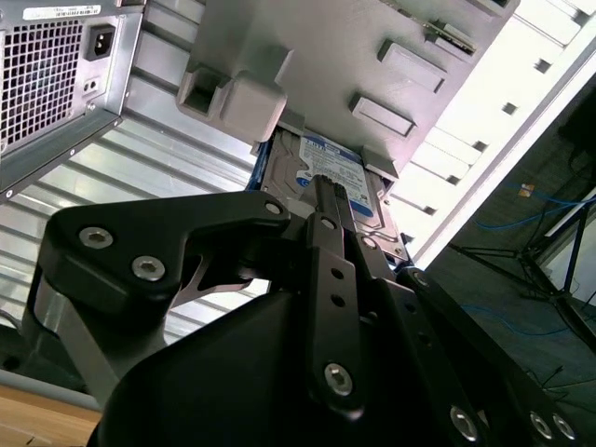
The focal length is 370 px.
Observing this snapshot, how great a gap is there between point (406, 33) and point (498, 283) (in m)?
1.43

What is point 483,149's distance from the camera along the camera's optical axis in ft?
1.14

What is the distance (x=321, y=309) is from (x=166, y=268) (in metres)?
0.03

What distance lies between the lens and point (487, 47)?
0.29 metres

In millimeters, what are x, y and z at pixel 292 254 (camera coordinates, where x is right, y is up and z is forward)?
(-1, -10, 112)

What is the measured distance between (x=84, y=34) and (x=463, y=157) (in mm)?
329

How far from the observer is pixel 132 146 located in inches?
14.22

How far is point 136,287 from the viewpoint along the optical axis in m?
0.07

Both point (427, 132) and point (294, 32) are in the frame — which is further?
point (427, 132)

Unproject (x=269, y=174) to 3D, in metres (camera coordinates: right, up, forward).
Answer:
(-0.017, 0.029, 0.229)

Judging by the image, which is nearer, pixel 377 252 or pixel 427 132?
pixel 377 252

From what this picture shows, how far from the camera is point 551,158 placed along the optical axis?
1.20m

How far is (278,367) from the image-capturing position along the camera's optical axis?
70 mm

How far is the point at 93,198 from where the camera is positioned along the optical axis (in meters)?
0.40

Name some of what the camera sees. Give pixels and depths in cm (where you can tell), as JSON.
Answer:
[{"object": "fixture", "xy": [372, 56], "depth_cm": 30.0}, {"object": "disk", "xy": [328, 168]}, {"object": "PC case", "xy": [56, 84], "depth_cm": 24.6}]

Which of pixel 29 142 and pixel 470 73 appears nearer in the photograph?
pixel 29 142

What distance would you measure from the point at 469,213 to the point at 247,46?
273 mm

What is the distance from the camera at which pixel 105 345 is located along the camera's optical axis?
69mm
